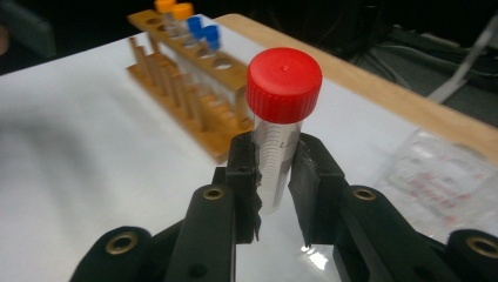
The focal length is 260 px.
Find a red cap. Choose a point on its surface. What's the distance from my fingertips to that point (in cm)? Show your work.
Where the fingertips would meet: pixel (268, 155), depth ≈ 11.2 cm
Red cap: pixel (284, 73), depth ≈ 6.1 cm
Ahead = object depth - fingertip depth = 6.1 - 11.2 = -5.1 cm
Right of the fingertips ≈ 0.0 cm
Down from the fingertips ≈ -2.3 cm
Total distance = sqrt(ahead^2 + right^2 + down^2) = sqrt((-5.1)^2 + 0.0^2 + (-2.3)^2) = 5.6 cm
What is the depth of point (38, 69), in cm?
42.4
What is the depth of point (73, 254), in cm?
21.7
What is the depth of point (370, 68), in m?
1.554
